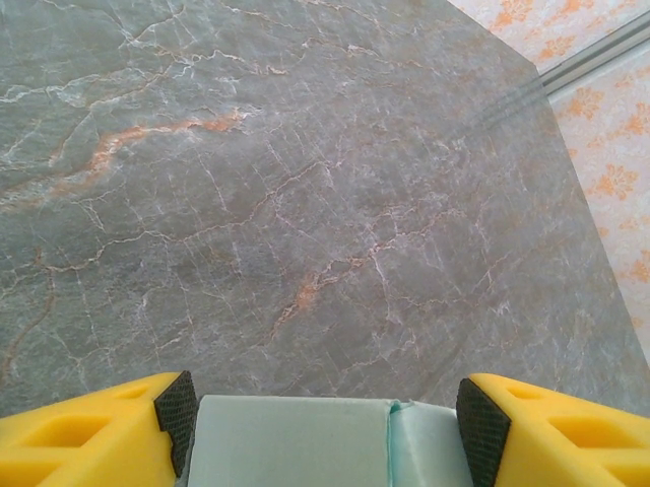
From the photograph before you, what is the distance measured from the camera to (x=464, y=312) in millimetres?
297

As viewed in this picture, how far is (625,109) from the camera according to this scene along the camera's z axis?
611 mm

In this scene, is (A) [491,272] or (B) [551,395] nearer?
(B) [551,395]

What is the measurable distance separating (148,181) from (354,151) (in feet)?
0.47

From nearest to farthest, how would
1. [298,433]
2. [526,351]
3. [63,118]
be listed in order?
[298,433] < [63,118] < [526,351]

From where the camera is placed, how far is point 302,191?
9.05 inches

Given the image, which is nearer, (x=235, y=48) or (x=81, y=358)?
(x=81, y=358)

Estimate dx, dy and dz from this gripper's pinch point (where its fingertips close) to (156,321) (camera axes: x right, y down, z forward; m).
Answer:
(-0.066, -0.004, 0.065)

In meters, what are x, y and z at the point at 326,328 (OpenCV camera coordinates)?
(0.003, 0.044, 0.211)

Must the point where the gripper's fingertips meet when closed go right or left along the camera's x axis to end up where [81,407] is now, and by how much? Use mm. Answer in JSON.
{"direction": "left", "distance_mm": 45}

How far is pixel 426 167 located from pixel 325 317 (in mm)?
174

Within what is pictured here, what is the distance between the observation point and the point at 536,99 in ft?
1.94

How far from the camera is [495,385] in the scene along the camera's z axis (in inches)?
3.20

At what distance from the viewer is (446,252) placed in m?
0.31

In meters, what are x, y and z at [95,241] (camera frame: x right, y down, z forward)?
(-0.087, -0.001, 0.153)

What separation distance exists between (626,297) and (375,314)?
0.56 m

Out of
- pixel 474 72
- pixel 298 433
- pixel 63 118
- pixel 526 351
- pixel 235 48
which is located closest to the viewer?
pixel 298 433

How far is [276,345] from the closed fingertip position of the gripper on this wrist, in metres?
0.10

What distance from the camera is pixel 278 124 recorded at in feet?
0.77

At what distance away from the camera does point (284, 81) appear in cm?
25.0

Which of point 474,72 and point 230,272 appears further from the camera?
point 474,72

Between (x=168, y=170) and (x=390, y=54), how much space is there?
25.1 centimetres

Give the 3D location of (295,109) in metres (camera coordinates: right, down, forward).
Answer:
(-0.016, -0.084, 0.248)

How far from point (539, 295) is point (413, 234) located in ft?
0.62

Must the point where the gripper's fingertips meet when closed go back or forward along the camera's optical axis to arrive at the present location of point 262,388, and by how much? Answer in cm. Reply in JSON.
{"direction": "forward", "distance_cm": 8.4}

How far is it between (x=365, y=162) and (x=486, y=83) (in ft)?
0.98

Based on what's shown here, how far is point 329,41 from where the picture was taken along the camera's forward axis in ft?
0.97
